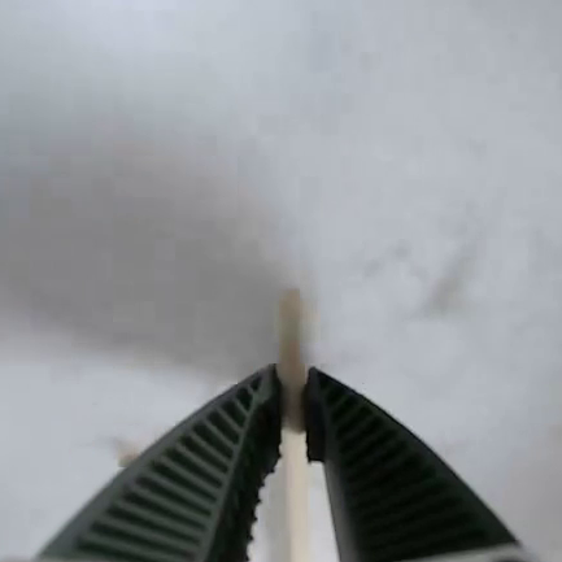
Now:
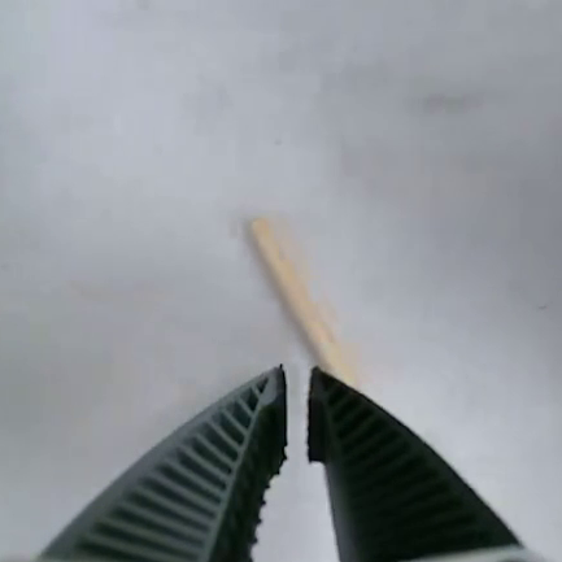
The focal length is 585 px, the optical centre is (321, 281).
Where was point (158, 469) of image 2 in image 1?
on the gripper
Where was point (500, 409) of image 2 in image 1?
out of view
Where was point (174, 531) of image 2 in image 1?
on the gripper
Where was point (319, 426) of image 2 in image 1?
on the gripper
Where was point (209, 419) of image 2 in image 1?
on the gripper
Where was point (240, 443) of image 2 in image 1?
on the gripper
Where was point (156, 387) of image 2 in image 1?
hidden
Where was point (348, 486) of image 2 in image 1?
on the gripper
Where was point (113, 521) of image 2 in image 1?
on the gripper
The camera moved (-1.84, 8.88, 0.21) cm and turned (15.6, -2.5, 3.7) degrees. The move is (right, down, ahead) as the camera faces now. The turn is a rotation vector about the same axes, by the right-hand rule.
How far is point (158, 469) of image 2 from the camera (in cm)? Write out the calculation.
Same point in image 1: it moves with the camera, so can't triangulate
Depth by eye ≈ 9.6 cm
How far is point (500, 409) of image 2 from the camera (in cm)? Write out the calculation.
Same point in image 1: out of view, so can't triangulate
Depth by eye ≈ 13.3 cm
